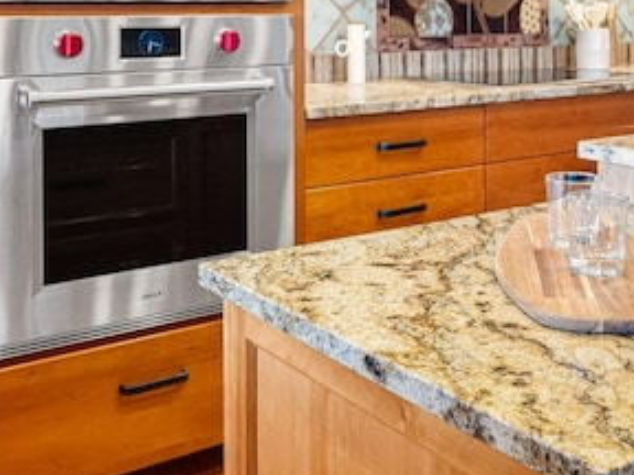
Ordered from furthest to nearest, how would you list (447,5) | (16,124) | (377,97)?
1. (447,5)
2. (377,97)
3. (16,124)

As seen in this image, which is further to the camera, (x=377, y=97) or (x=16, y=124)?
(x=377, y=97)

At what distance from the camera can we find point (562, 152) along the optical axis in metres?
3.19

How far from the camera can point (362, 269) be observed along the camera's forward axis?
1.27 metres

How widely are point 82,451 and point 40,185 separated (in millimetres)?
613

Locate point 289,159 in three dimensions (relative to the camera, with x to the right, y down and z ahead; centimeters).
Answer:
(-7, -20, 253)

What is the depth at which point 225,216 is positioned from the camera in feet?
8.14

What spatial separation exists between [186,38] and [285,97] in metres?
0.31

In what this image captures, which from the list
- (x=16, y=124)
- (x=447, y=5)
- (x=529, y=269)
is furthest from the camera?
(x=447, y=5)

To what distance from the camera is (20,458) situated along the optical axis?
7.45ft

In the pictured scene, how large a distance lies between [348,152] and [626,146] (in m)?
1.11

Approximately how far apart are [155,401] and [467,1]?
207 cm

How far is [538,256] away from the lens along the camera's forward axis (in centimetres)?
123

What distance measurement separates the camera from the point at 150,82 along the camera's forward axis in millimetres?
2279

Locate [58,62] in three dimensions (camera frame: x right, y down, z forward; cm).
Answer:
(-56, -38, 217)

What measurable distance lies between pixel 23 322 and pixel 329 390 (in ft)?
4.29

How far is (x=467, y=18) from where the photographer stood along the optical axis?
373cm

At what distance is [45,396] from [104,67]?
736 mm

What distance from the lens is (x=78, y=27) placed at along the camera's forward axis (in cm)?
217

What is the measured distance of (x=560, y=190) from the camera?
47.7 inches

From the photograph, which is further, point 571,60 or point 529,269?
point 571,60

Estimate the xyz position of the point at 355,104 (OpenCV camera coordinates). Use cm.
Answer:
(11, -36, 269)

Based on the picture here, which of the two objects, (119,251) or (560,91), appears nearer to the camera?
(119,251)
